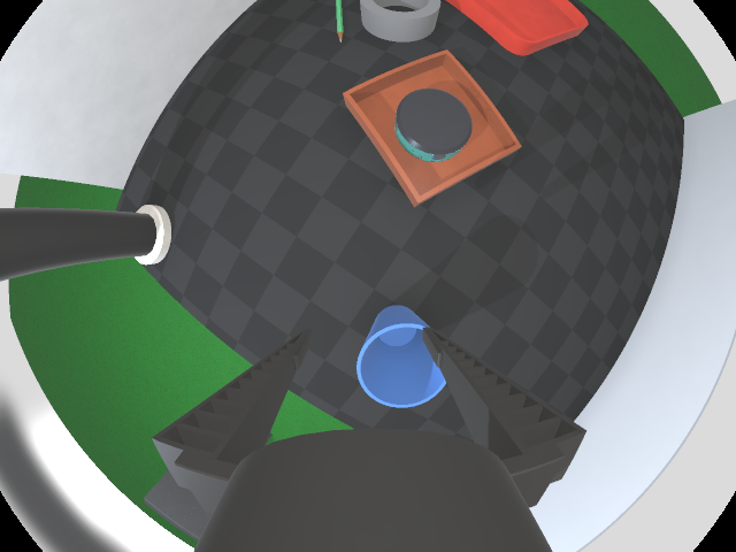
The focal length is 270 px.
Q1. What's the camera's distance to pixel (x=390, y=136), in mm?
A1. ~279 millimeters

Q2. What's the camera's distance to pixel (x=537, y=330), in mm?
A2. ~301 millimeters

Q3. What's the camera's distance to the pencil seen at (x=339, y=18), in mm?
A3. ~253 millimeters

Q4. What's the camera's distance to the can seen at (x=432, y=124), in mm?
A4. ~242 millimeters

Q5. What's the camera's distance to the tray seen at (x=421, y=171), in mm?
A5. ~283 millimeters

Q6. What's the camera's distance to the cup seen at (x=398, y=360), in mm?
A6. ~274 millimeters

